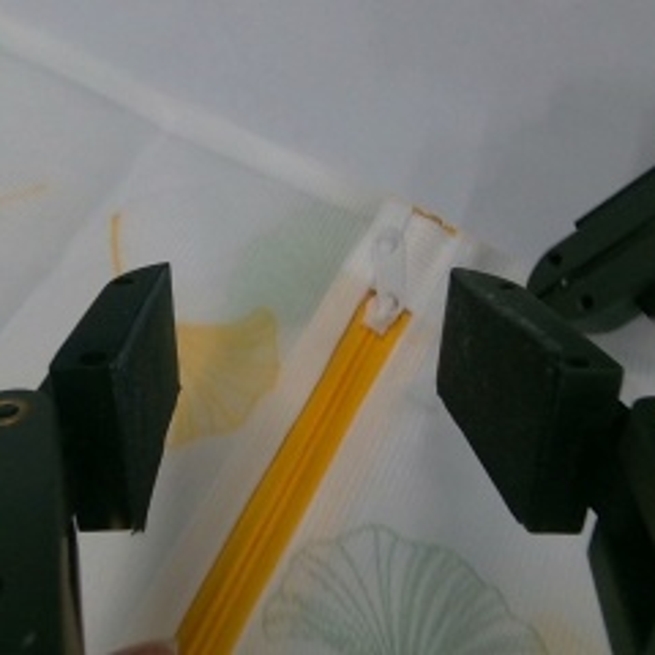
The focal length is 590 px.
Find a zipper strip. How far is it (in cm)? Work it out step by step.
Location: (260, 539)
Edge pixels: (269, 467), (314, 492)
Apparent span = √((314 - 269)² + (492 - 467)²) = 51 px
Actual span ≈ 1.1 cm
Depth = focal length × actual span / apparent span = 590 × 1.1 / 51 = 12.7 cm
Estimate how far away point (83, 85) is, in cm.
16.5
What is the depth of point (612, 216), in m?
0.12
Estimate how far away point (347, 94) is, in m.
0.17
